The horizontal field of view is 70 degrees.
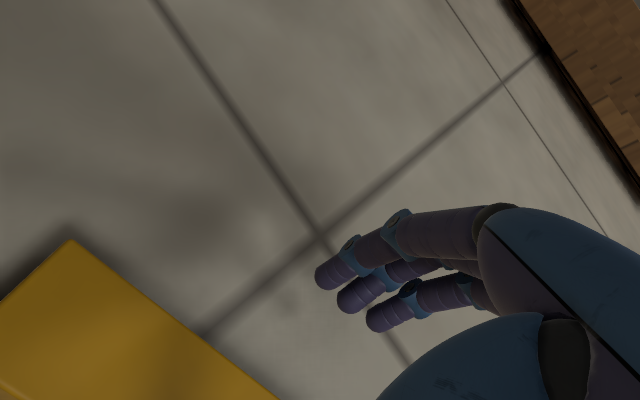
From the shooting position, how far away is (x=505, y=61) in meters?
0.840

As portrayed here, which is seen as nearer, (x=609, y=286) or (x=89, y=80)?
(x=609, y=286)

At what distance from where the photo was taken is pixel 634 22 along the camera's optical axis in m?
0.934

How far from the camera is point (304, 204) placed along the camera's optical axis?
289mm

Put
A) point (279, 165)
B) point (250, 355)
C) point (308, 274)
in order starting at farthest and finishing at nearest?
point (279, 165) > point (308, 274) > point (250, 355)

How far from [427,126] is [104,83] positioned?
0.328 metres

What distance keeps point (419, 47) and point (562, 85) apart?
0.757 meters

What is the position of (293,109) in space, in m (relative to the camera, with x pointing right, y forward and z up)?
(-0.019, 0.327, 0.065)

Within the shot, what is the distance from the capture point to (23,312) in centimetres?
14.5

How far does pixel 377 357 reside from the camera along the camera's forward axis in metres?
0.271

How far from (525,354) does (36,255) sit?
0.172m

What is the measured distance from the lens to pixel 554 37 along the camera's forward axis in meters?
1.014

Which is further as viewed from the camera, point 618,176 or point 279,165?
point 618,176

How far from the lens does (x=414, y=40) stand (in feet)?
1.847

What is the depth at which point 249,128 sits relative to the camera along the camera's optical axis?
28.7 centimetres

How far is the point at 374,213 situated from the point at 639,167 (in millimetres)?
967

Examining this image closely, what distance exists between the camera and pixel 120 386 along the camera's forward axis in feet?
0.505

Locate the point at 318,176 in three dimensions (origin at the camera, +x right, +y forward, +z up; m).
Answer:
(-0.001, 0.312, 0.016)

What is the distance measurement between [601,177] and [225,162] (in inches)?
37.02

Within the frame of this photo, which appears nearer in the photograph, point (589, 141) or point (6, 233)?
point (6, 233)

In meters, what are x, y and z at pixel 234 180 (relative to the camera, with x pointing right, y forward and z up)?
(-0.048, 0.258, 0.011)

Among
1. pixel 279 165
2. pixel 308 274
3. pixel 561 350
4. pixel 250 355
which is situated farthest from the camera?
pixel 279 165

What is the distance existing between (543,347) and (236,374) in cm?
13.6
